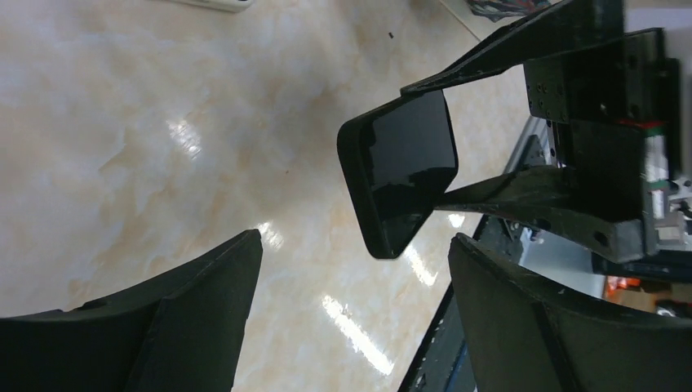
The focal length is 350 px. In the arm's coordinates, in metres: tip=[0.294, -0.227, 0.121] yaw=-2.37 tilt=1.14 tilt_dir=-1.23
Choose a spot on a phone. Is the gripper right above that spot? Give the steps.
Phone: pixel (395, 142)
Spot straight below the gripper: (239, 238)
Offset right in the picture: about 0.045 m
Offset up in the picture: about 0.052 m
Picture right, in the arm's axes = (cos(yaw), sin(yaw)) = (cos(-2.37), sin(-2.37)) = (-0.717, -0.697)
Picture up, in the arm's axes = (-sin(yaw), cos(yaw)) = (0.697, -0.717)
Move = offset right * picture right + offset up * picture up = 0.045 * (-0.717, -0.697) + 0.052 * (0.697, -0.717) = (0.004, -0.069) m
Goal = tip + move = (0.294, -0.227) + (0.004, -0.069) = (0.298, -0.296) m
Distance to move = sqrt(0.004^2 + (-0.069)^2) = 0.069 m
Lined up (within 0.02 m)? 0.069 >= 0.02, so no
